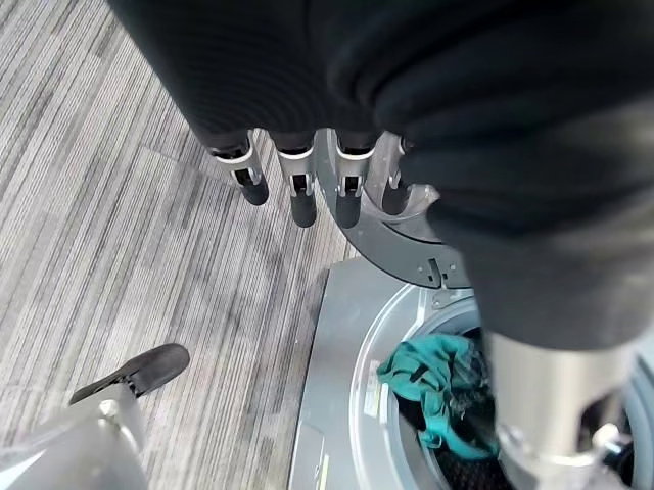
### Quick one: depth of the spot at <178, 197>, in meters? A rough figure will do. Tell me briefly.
From the viewpoint of this photo, the spot at <178, 197> is 0.59 meters away.

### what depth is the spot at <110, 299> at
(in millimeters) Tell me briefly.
From where the picture was taken, the spot at <110, 299> is about 519 millimeters away.

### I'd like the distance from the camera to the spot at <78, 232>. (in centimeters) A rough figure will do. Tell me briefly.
The spot at <78, 232> lies at roughly 50 centimeters from the camera.

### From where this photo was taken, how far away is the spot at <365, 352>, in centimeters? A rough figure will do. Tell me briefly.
Along the camera's viewing axis, the spot at <365, 352> is 57 centimeters out.

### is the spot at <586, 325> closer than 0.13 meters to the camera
yes

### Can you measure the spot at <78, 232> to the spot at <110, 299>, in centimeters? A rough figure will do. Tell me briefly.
The distance of the spot at <78, 232> from the spot at <110, 299> is about 12 centimeters.

